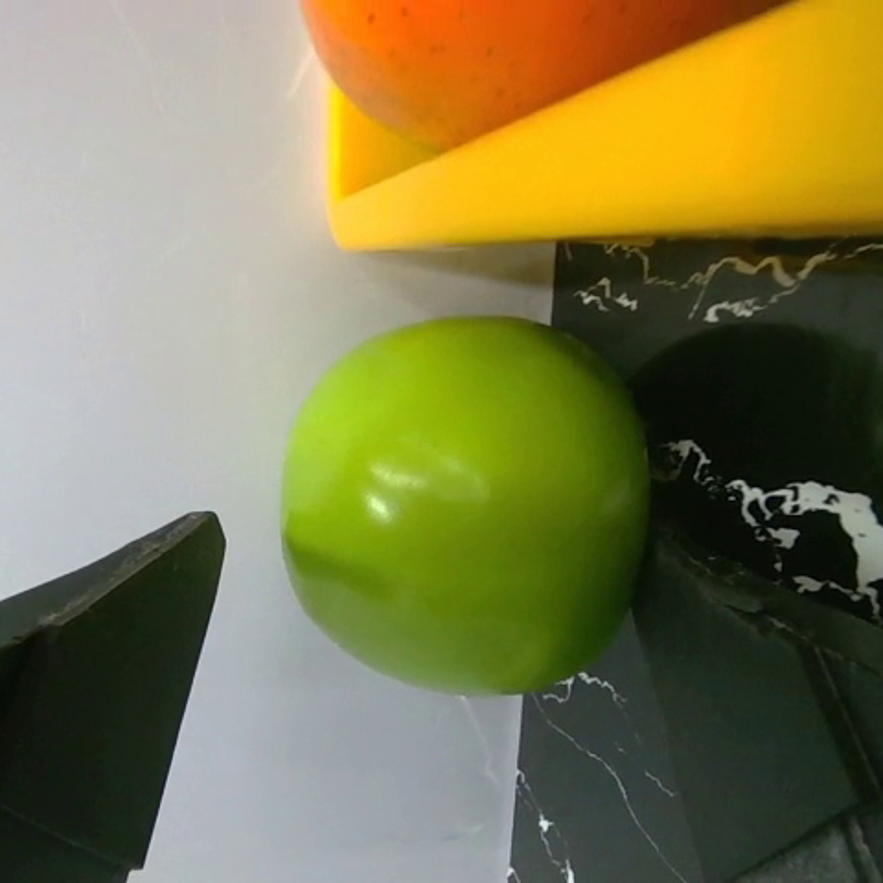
1. Figure out whether the smooth green apple at pixel (x=466, y=501) or the yellow tray at pixel (x=666, y=148) is nearer the camera.
(a) the smooth green apple
(b) the yellow tray
b
2. is the smooth green apple at pixel (x=466, y=501) thinner than 3.5 centimetres across
(a) No
(b) Yes
a
3. how far away is the smooth green apple at pixel (x=466, y=501) from the yellow tray at pixel (x=666, y=148)
(a) 14.0 centimetres
(b) 7.5 centimetres
(c) 2.2 centimetres
(d) 4.0 centimetres
b
